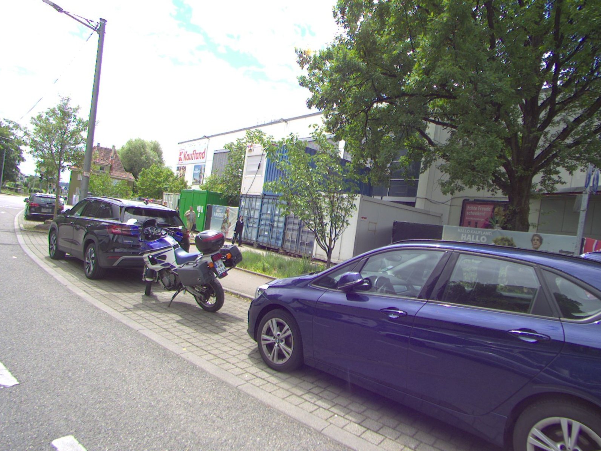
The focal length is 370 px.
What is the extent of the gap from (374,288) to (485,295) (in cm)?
111

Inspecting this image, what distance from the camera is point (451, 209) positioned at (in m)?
24.5

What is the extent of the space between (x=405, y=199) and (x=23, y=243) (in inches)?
773

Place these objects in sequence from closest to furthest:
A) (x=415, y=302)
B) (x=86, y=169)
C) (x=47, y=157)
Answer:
1. (x=415, y=302)
2. (x=86, y=169)
3. (x=47, y=157)

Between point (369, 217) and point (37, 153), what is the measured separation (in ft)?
48.9

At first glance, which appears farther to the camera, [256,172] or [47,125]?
[256,172]

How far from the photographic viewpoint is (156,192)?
149 feet

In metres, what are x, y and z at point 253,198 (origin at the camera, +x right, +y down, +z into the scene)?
(-2.61, -1.46, 21.11)

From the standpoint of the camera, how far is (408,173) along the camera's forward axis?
883 inches

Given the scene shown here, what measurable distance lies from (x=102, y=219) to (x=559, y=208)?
21590 millimetres

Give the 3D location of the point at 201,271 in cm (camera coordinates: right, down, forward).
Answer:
(-144, 65, 549)

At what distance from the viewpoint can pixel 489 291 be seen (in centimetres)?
357

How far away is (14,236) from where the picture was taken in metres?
13.9

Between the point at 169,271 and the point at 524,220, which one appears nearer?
the point at 169,271

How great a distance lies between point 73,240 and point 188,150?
48.8 meters

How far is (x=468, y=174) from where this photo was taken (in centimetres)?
922

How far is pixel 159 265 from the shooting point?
20.6 ft

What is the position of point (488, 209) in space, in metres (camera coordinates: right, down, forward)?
(11.70, -0.96, 22.44)

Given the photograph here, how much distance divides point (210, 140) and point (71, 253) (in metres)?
42.7

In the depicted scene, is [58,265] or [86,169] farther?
[86,169]

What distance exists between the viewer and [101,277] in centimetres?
763

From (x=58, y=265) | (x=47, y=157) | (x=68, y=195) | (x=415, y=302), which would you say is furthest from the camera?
(x=68, y=195)

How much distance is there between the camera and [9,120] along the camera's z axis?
16207 mm
